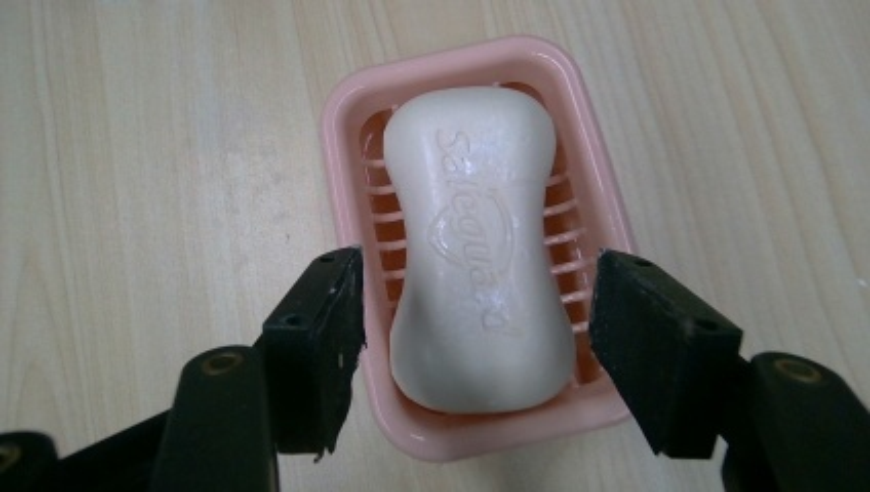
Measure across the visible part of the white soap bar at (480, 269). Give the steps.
Actual size ~ 8.9 cm
Endpoints: (475, 87), (484, 412)
Size in pixels = sqrt((484 - 475)**2 + (412 - 87)**2) = 325 px
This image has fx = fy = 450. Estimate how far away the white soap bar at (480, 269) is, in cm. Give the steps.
Distance from the camera = focal length * actual size / size in pixels = 450 * 8.9 / 325 = 12.3 cm
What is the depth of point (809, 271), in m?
0.159
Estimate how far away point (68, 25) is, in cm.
19.0
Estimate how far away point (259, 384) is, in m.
0.061
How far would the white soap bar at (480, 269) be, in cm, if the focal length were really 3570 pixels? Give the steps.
Distance from the camera = focal length * actual size / size in pixels = 3570 * 8.9 / 325 = 97.8 cm
